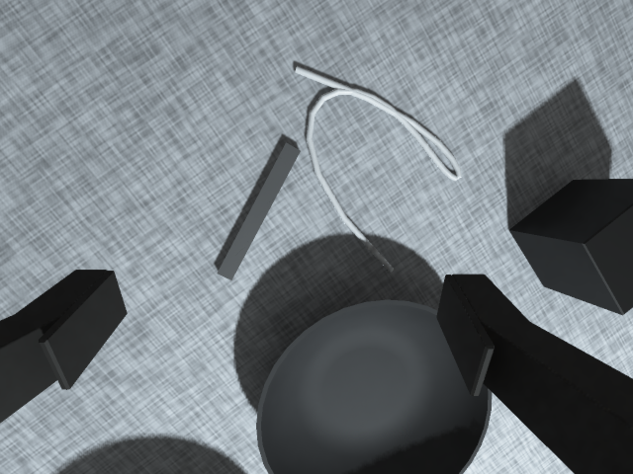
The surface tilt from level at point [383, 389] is 0°.
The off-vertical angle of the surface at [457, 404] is 45°.
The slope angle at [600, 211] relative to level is 90°.
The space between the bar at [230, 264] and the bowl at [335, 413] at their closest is 6 centimetres.
